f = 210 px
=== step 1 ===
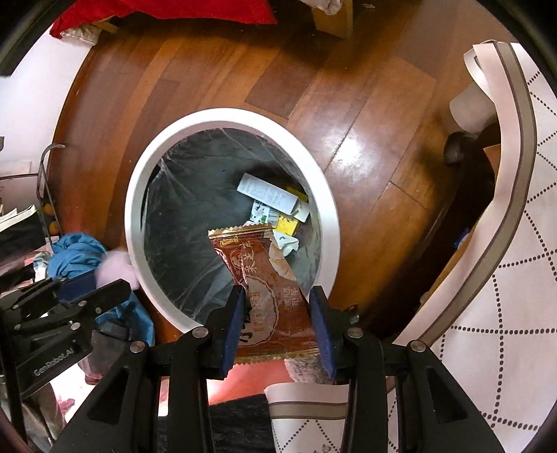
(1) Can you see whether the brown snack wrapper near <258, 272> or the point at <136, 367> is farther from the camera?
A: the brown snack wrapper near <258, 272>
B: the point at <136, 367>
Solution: A
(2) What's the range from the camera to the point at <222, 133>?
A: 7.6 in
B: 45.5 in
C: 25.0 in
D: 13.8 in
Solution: A
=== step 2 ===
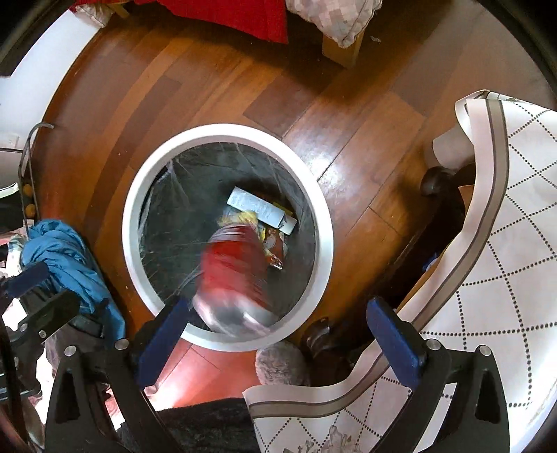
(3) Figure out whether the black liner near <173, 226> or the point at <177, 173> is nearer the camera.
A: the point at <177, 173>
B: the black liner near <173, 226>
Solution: A
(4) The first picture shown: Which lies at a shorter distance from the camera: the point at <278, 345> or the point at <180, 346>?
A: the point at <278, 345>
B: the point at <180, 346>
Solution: B
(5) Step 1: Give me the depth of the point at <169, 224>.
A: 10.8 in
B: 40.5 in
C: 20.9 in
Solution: A
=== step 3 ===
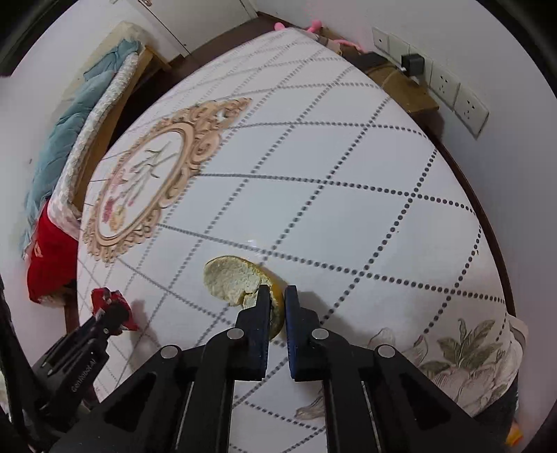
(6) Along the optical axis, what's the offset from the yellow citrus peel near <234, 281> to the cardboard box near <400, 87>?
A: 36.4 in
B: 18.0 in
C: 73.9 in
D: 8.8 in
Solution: D
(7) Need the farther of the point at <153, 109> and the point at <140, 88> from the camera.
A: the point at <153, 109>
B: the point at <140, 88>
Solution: B
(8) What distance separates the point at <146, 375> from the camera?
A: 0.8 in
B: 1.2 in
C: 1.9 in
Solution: C
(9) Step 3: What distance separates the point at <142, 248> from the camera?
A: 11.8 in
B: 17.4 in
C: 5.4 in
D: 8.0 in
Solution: D
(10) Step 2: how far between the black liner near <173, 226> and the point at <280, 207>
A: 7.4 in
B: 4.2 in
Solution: A
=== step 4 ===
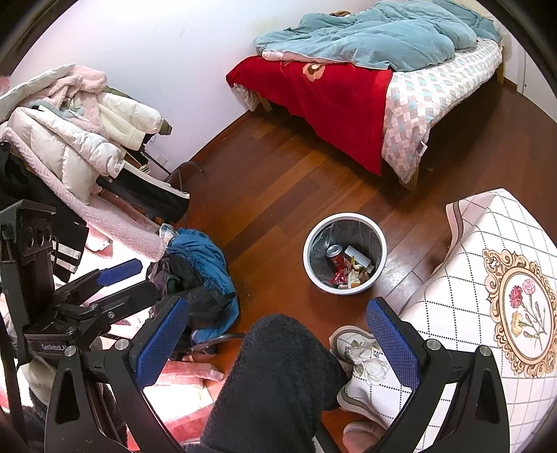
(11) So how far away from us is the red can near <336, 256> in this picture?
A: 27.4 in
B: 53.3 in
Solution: A
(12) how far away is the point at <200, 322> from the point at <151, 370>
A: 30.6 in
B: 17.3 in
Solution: A
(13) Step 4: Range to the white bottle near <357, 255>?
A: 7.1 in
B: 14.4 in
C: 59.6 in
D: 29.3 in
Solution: D
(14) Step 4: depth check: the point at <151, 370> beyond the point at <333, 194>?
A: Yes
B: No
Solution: B
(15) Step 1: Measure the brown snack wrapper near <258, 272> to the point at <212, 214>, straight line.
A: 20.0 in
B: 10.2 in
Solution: B
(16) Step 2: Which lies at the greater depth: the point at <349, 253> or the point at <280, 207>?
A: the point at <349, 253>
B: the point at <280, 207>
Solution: A
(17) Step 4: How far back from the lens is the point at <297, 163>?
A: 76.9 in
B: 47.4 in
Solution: B
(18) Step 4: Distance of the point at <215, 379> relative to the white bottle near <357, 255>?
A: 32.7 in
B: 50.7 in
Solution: A
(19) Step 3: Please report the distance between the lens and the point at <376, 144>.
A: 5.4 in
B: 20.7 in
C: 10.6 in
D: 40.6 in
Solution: A
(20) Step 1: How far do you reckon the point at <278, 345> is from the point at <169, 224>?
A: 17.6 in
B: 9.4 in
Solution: B
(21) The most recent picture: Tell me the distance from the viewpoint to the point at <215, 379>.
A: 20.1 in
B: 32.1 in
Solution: B
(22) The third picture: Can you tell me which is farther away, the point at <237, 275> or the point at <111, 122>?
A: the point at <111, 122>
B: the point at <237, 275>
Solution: A
